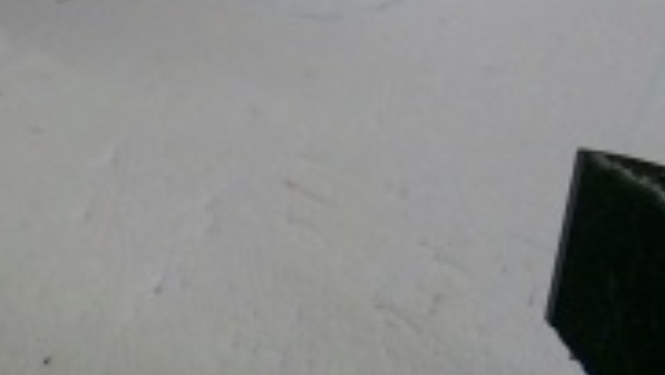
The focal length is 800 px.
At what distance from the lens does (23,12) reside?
23.2 centimetres

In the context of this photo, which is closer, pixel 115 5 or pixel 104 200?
pixel 104 200

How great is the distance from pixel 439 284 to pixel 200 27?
109 mm

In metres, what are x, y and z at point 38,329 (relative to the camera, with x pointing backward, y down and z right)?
(-0.154, 0.029, -0.060)

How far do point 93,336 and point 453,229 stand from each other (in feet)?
0.27

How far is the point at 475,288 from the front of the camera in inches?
6.92

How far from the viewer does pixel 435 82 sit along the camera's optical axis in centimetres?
22.5

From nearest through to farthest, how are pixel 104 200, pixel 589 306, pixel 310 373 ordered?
1. pixel 589 306
2. pixel 310 373
3. pixel 104 200

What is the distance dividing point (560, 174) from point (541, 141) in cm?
1.1

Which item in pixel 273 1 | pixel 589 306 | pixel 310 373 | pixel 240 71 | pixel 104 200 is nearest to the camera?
pixel 589 306

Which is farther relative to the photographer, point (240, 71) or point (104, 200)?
point (240, 71)

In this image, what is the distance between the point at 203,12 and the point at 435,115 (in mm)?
76

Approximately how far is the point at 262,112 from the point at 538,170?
6.9cm

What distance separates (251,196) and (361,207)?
0.084 feet

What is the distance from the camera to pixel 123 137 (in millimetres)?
197

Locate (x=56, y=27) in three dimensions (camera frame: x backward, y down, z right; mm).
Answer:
(-228, -47, -81)

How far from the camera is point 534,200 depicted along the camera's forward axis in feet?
0.65

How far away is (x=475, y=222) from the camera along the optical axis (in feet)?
0.62

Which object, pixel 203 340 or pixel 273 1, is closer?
pixel 203 340

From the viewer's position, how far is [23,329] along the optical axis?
0.502 feet

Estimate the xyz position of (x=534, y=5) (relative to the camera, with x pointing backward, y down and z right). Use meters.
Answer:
(-0.257, -0.054, 0.058)

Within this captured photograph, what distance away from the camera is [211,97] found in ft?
0.69

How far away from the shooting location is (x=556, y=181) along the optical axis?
0.20 m
